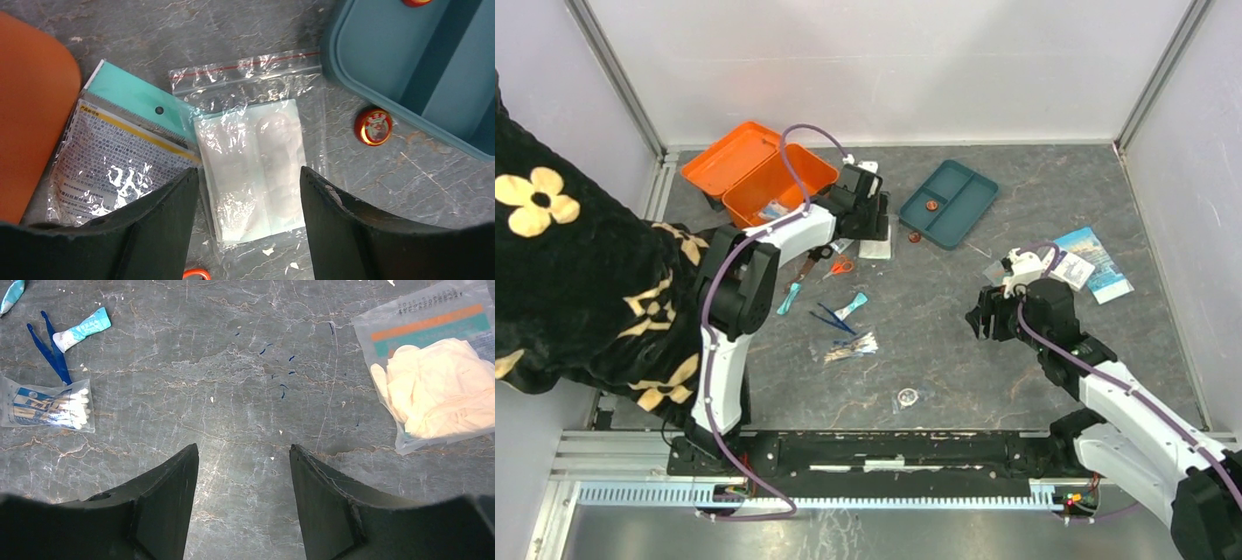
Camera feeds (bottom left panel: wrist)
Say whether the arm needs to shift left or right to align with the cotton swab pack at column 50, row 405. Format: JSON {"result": "left"}
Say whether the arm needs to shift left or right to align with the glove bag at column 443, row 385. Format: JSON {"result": "right"}
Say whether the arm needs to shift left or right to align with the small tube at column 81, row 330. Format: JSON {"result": "left"}
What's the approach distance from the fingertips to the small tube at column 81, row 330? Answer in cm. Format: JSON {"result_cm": 18}
